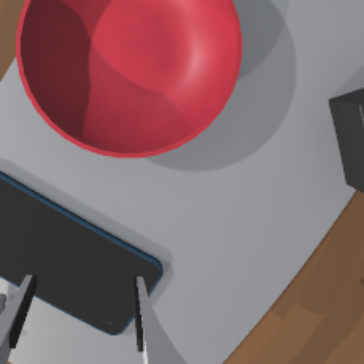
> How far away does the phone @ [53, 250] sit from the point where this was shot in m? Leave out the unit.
0.299
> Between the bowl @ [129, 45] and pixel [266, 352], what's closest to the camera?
bowl @ [129, 45]
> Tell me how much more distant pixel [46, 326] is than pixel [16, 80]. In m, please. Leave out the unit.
0.043
